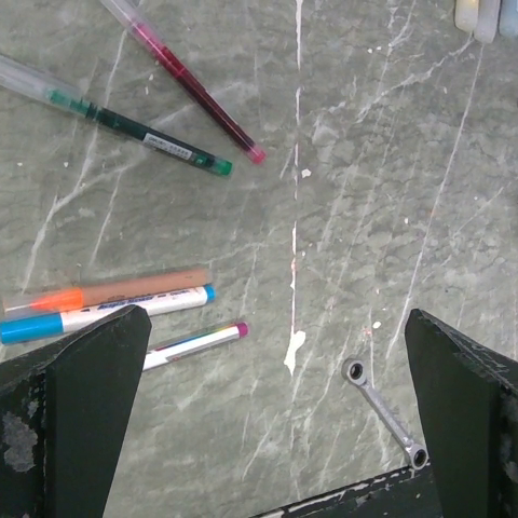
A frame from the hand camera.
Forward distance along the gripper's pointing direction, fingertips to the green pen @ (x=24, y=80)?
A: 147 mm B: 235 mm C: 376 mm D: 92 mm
A

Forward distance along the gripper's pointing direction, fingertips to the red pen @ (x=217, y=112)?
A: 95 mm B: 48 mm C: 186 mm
C

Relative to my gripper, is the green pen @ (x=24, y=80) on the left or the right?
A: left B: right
A

